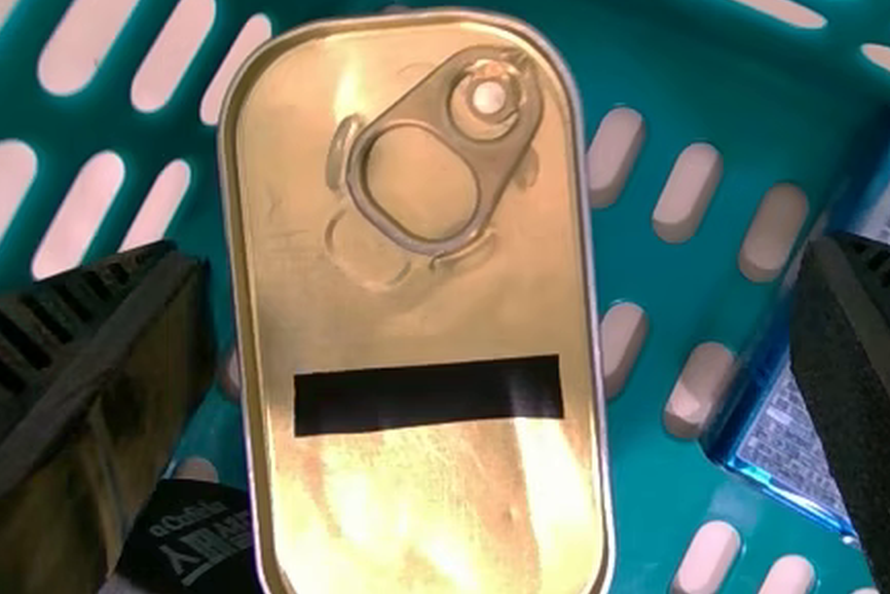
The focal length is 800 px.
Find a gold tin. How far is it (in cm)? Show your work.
Pixel: (405, 183)
Opposite edges: (240, 354), (595, 326)
Apparent span = √((595 − 240)² + (354 − 326)²) = 356 px
Physical span ≈ 5.6 cm
Depth = focal length × physical span ÷ apparent span = 800 × 5.6 ÷ 356 = 12.6 cm
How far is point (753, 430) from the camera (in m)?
0.149
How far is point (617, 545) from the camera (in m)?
0.174
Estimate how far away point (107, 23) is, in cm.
11.5
